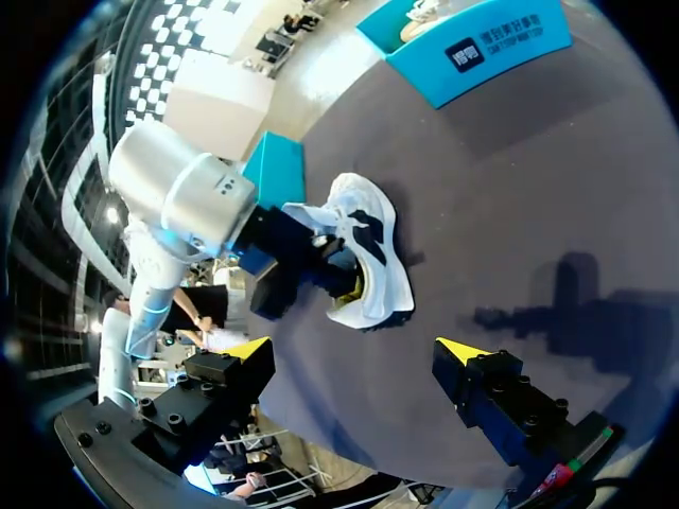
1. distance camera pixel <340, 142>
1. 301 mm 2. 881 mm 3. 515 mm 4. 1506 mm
3
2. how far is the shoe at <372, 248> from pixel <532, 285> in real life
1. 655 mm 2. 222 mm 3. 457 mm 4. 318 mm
2
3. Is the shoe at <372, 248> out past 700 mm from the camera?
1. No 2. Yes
1
